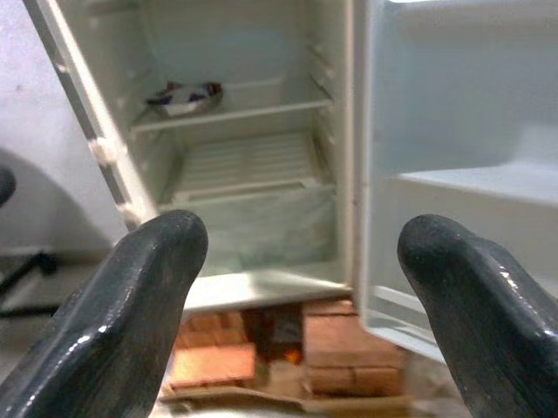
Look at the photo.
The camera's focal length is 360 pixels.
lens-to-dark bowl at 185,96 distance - 66.5 cm.
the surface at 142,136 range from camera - 69.0 cm.
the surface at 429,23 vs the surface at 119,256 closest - The surface at 119,256.
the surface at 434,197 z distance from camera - 45.5 cm.
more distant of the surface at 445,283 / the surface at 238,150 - The surface at 238,150.
